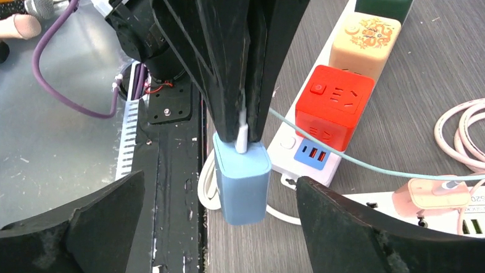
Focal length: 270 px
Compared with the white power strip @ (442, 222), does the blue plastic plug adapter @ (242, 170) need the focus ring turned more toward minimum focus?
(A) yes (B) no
(A)
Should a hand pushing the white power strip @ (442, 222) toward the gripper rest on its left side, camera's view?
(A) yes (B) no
(B)
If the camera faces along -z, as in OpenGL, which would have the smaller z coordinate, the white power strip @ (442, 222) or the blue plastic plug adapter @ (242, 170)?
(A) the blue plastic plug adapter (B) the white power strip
(B)
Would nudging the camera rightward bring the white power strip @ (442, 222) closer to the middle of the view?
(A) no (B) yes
(B)
